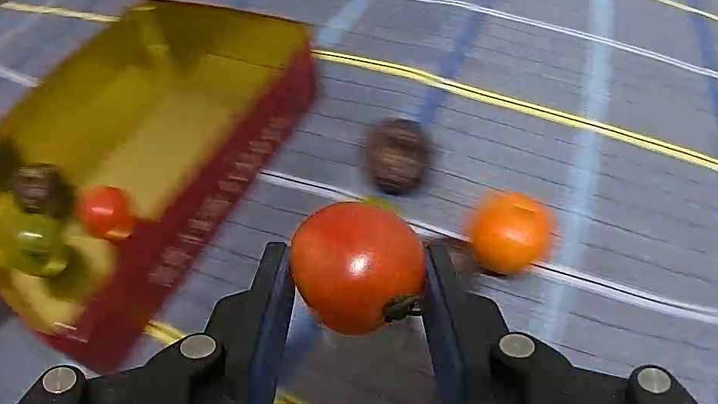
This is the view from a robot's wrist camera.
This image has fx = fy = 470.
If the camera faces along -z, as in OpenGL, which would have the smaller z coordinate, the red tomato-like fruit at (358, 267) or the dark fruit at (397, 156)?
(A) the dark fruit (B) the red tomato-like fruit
A
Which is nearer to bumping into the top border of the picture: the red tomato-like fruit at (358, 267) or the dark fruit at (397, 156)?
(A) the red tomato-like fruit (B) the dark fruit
B
